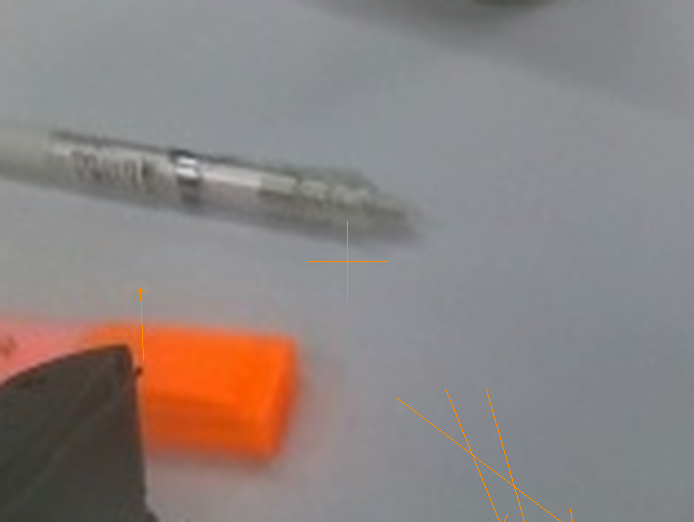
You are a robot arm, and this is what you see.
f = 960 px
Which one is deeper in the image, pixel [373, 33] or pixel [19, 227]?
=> The more distant is pixel [373, 33].
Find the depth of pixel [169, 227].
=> About 9.4 inches from the camera.
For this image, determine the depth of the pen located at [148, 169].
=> About 9.5 inches.
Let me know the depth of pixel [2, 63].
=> Looks like 11.8 inches.
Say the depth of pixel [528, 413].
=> 7.3 inches.
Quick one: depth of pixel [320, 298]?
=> Looks like 8.5 inches.
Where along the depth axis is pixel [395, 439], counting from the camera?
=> I'd say 7.3 inches.
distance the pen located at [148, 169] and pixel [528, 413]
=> I'd say 4.5 inches.
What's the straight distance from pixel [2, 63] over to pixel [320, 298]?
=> About 5.7 inches apart.
